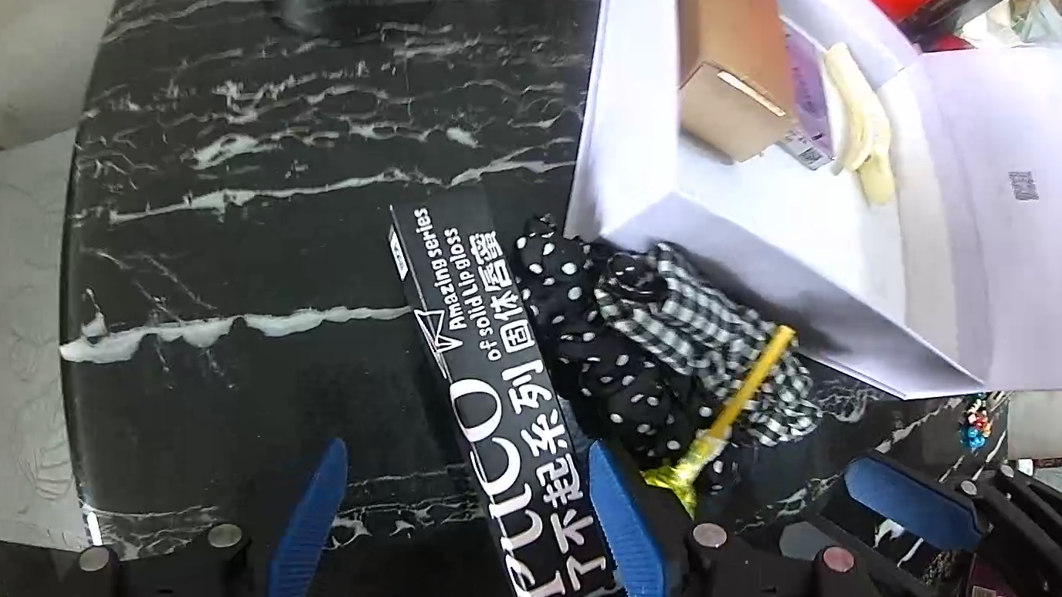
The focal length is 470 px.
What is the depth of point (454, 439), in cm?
13.0
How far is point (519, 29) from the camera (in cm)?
16.0
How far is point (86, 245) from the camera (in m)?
0.118
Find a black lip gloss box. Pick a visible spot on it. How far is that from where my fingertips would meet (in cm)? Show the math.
Where the fingertips would meet: at (461, 440), depth ~ 13.1 cm
Black lip gloss box: at (462, 291), depth ~ 11.8 cm
Ahead = object depth - fingertip depth = 11.8 - 13.1 = -1.3 cm
Right of the fingertips ~ 0.0 cm
Down from the fingertips ~ -4.1 cm
Straight-line distance = sqrt(ahead**2 + right**2 + down**2) = sqrt((-1.3)**2 + 0.0**2 + (-4.1)**2) = 4.3 cm
